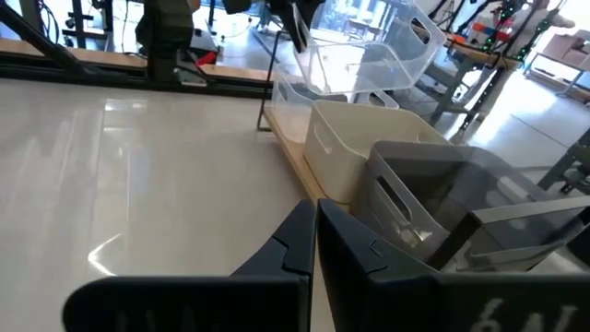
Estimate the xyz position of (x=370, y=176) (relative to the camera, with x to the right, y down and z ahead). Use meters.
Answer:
(0.082, 0.011, 0.328)

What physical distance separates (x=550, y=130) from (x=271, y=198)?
165.99 inches

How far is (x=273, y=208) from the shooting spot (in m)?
0.419

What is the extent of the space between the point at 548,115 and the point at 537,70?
61.4 cm

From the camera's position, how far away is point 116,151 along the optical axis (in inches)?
17.02

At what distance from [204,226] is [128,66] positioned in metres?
0.435

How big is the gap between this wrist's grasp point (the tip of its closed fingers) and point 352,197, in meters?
0.266

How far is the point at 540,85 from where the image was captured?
361.0cm

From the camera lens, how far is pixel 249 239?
0.365m

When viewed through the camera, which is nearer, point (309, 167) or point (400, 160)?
point (400, 160)

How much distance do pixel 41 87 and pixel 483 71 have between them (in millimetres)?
4049

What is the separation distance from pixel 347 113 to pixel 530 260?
0.924ft

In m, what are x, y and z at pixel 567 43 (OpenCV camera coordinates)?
(3.065, -1.380, 3.363)

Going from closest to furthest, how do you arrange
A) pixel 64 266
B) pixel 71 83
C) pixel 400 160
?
pixel 64 266, pixel 400 160, pixel 71 83

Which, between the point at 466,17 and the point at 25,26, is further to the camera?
the point at 466,17

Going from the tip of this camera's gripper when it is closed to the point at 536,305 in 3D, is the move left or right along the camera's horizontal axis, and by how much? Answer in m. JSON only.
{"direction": "right", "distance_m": 0.020}

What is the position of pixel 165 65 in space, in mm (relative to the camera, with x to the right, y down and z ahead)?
(-252, -199, 587)

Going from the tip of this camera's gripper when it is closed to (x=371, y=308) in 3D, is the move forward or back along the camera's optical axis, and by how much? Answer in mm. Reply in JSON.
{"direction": "back", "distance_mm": 49}

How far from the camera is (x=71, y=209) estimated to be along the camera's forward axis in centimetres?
33.3

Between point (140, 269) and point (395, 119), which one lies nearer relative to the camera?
point (140, 269)

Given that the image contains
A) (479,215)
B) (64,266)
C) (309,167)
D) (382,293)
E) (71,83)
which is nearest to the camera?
(382,293)

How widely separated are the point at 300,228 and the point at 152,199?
34.7cm

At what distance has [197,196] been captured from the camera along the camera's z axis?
0.400 meters

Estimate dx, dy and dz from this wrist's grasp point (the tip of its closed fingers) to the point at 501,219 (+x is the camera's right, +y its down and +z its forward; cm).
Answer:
(13.3, 1.9, 10.0)

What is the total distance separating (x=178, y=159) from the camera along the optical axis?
1.492ft

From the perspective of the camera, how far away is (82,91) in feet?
1.761

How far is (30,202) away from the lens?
32.8 cm
